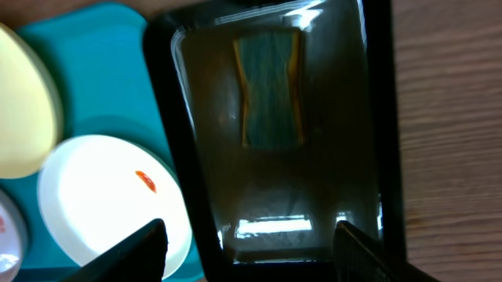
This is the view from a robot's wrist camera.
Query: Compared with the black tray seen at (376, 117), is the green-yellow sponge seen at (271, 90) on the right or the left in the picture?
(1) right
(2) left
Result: 2
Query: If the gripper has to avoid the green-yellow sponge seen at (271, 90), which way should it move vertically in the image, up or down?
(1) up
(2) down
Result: 2
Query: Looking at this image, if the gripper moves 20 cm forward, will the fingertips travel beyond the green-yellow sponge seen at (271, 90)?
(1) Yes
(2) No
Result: 1
